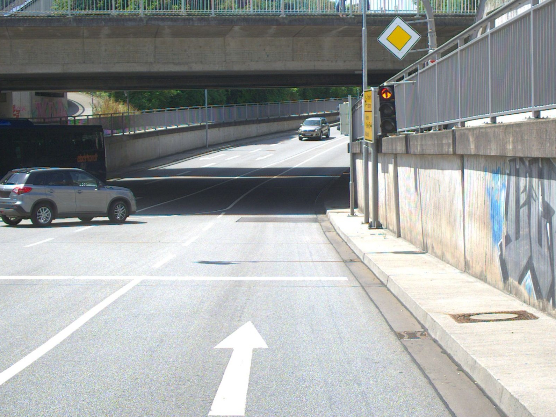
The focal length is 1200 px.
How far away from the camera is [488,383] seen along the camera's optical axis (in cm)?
847

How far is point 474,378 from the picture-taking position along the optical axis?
30.4 feet

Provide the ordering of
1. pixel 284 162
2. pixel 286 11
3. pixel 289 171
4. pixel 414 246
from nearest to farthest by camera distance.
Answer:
pixel 414 246 → pixel 286 11 → pixel 289 171 → pixel 284 162

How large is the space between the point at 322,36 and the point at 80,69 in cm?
879

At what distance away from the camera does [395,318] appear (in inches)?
503

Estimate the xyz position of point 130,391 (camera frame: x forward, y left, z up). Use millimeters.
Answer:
(8534, 1045, -1289)

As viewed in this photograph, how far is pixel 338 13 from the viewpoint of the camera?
41.1 meters

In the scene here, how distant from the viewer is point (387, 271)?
18131 millimetres

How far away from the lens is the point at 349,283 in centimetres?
1685

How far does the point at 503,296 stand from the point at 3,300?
5.93 m

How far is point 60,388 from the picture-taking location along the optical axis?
336 inches

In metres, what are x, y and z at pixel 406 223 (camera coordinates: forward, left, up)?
(25.25, -2.72, -0.31)

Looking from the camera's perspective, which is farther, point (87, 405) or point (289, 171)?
point (289, 171)

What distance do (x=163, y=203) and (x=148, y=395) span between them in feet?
117

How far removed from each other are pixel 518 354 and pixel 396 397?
4.53ft

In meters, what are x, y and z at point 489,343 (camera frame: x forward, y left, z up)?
(9.82, -1.74, -1.10)

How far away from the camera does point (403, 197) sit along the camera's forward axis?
27024 mm

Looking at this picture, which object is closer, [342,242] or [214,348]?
[214,348]

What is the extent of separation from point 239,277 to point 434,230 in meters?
4.54

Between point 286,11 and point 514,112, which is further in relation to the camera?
point 286,11

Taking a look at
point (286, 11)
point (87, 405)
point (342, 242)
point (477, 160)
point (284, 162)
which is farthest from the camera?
point (284, 162)

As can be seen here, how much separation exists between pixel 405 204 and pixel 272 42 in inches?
766

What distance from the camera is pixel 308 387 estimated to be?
8.52 meters
